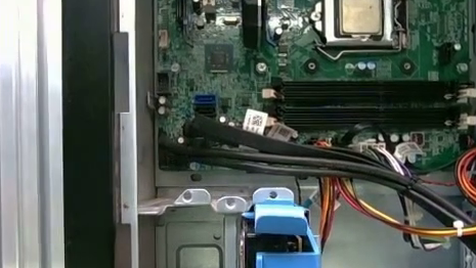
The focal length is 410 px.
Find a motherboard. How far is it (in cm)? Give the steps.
Location: (300, 37)
Endpoints: (157, 50), (469, 50)
Size in the image = 469 - 157 = 312 px
Actual size ≈ 24.4 cm
Distance = focal length · actual size / size in the image = 410 · 24.4 / 312 = 32.1 cm
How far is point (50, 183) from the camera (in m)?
0.328
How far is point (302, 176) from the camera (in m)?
0.245
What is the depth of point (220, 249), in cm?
32.7
